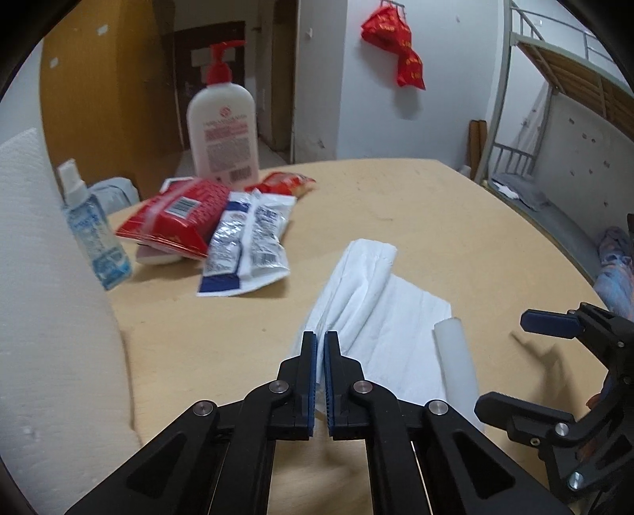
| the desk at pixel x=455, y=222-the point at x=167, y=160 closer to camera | the desk at pixel x=455, y=222 |
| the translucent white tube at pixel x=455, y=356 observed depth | 134 mm |
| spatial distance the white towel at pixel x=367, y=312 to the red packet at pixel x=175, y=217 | 164 mm |
